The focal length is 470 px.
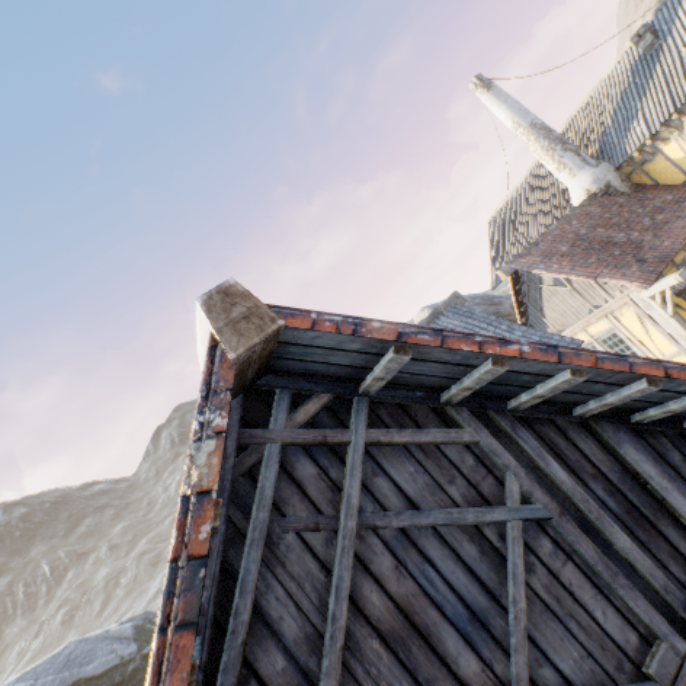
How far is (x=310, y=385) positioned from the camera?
2.66 metres

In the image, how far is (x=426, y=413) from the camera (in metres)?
2.82

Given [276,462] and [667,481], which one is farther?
[667,481]

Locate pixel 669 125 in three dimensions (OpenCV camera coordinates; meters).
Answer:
(10.50, -7.01, 15.09)

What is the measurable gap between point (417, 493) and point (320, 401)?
0.74 m

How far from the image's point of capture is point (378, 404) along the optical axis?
2768 millimetres

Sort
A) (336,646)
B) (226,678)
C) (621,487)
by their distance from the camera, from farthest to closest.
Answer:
(621,487)
(336,646)
(226,678)

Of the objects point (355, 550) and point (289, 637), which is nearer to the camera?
point (289, 637)

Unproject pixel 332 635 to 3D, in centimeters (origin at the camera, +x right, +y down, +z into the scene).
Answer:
(-5, 137, 219)

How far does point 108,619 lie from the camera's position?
5321cm

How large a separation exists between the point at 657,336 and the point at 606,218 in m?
4.86

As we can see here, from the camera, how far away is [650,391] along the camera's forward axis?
258 cm

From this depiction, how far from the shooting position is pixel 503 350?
232 cm

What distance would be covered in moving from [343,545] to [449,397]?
102 centimetres

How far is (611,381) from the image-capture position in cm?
259

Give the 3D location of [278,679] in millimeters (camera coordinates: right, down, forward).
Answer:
(-292, 1507, 2099)

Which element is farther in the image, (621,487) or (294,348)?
(621,487)

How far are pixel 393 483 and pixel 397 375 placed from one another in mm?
597

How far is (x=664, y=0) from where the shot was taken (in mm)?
15736

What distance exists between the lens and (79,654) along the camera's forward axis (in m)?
18.9

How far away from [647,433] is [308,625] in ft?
8.24

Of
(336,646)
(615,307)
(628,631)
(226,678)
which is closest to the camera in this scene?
(226,678)

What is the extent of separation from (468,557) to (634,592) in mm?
987
